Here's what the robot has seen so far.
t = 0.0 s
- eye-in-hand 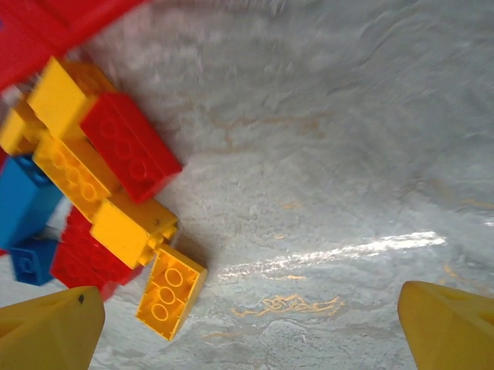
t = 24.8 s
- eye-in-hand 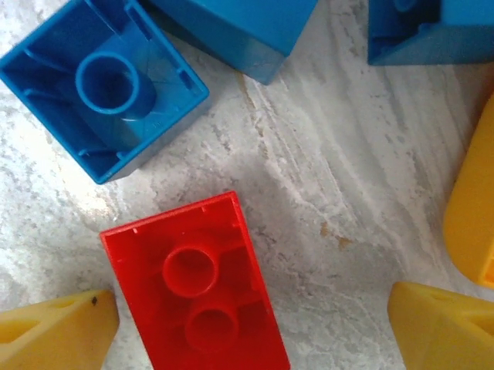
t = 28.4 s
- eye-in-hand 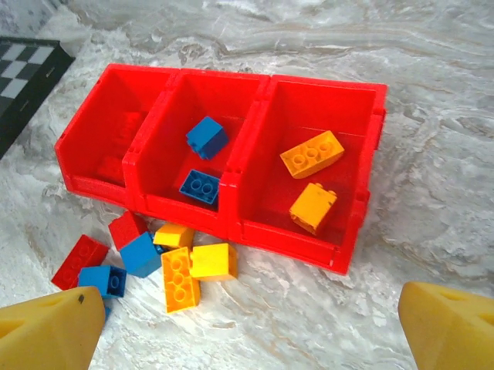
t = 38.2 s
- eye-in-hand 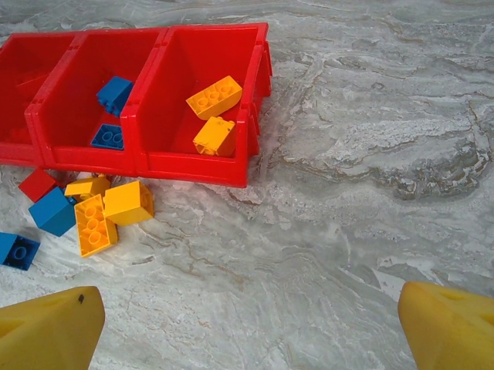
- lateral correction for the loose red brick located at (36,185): 23.9 centimetres left
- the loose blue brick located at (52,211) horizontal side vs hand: left
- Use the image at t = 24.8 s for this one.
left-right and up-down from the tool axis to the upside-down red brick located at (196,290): 1.3 centimetres left; 1.8 centimetres up
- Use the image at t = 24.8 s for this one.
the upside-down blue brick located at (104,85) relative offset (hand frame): 3.5 centimetres left; 6.3 centimetres up; 0.6 centimetres forward
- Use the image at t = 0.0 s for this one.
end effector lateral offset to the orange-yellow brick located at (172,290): 5.1 centimetres left
